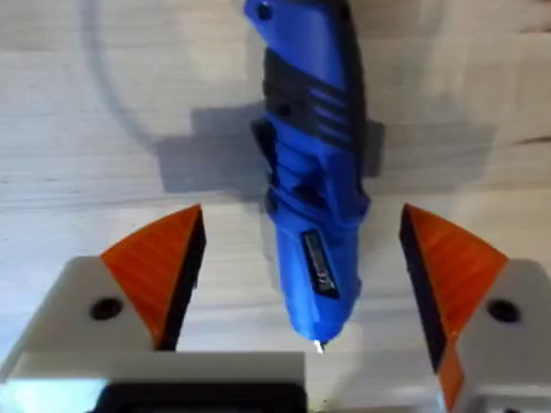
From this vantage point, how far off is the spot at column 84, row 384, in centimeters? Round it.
12cm
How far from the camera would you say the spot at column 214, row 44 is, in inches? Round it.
8in
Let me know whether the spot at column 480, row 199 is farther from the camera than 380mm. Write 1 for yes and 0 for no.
0
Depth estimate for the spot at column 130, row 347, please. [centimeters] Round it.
13cm
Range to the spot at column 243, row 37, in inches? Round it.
8in
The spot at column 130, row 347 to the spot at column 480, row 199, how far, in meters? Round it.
0.22m
